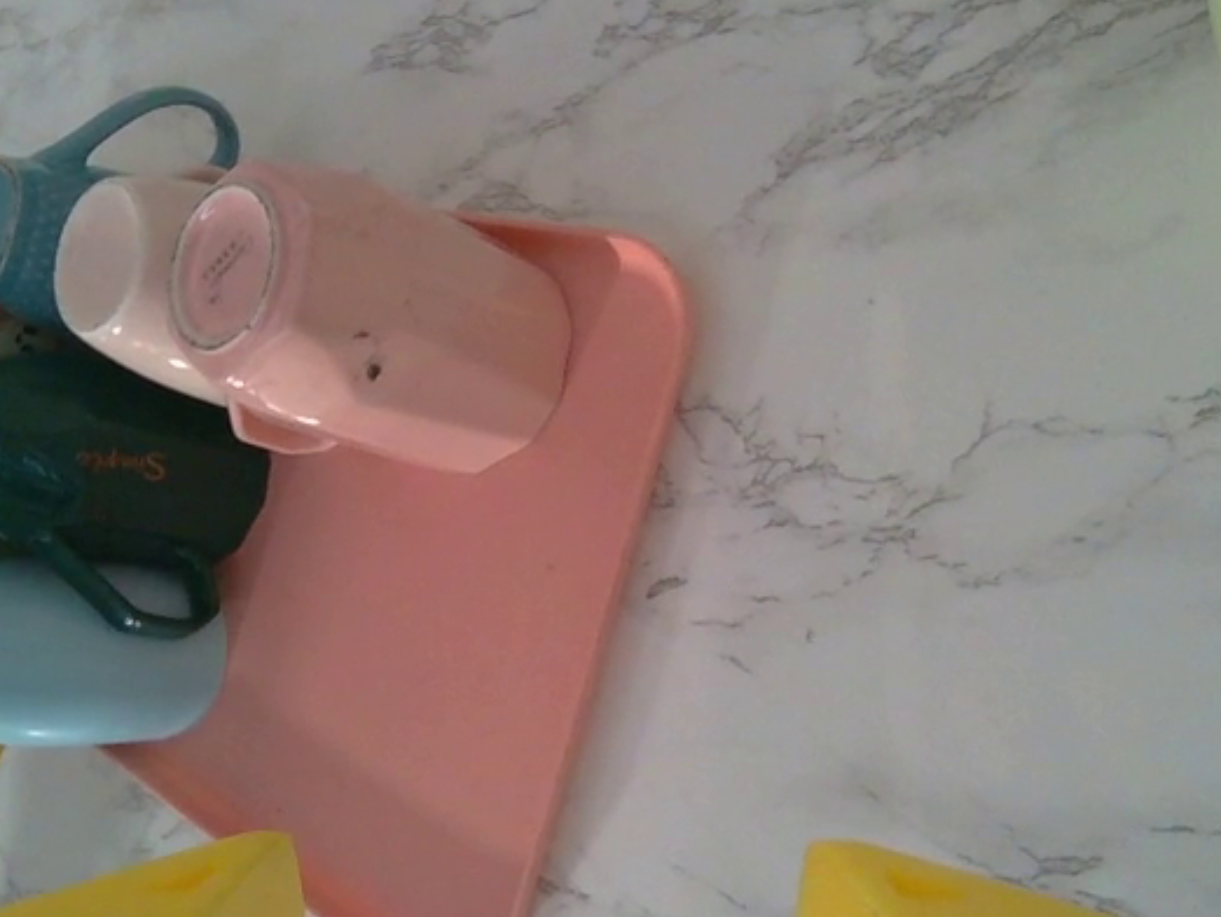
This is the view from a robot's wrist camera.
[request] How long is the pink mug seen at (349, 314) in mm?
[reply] ~126 millimeters
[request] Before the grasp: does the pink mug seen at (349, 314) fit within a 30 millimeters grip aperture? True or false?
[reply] false
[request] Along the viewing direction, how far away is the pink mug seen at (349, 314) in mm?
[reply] ~245 millimeters
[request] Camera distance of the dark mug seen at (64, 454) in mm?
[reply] ~333 millimeters
